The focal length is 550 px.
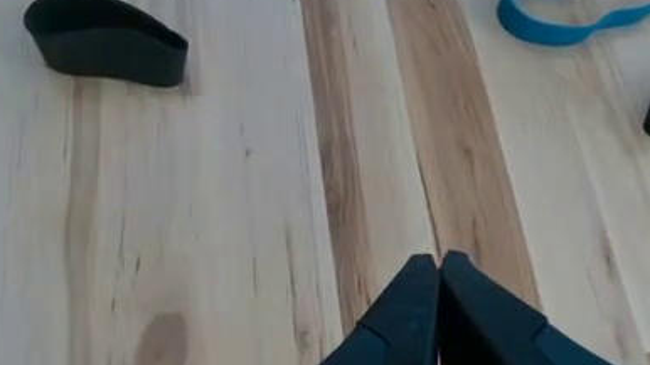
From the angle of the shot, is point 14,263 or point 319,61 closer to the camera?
point 14,263

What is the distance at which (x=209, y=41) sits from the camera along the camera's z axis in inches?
10.09

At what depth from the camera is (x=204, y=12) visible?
26.2cm

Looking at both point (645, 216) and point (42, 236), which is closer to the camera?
point (42, 236)

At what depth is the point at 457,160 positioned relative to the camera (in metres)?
0.25

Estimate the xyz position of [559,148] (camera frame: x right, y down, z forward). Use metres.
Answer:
(0.117, -0.017, 0.260)

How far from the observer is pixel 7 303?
20.1 centimetres

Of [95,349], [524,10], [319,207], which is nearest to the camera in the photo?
[95,349]

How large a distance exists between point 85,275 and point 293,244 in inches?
2.99

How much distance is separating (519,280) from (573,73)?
0.407 ft

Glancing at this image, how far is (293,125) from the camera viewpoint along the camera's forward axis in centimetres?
24.5

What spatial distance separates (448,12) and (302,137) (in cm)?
11.1

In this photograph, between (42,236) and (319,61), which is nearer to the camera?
(42,236)

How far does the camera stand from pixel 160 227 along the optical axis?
219mm

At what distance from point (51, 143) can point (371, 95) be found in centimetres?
13.4

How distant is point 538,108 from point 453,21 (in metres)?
0.06

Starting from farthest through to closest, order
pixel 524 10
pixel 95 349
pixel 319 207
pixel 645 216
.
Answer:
pixel 524 10 → pixel 645 216 → pixel 319 207 → pixel 95 349

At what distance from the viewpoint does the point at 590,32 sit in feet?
0.94

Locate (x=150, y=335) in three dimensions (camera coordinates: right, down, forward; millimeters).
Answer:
(-61, 55, 203)

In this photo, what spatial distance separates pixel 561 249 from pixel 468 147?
0.06 m

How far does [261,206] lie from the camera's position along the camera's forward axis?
22.8 centimetres

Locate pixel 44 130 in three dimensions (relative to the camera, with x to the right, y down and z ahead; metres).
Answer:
(-0.109, -0.021, 0.229)

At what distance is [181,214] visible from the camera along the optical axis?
0.22 m
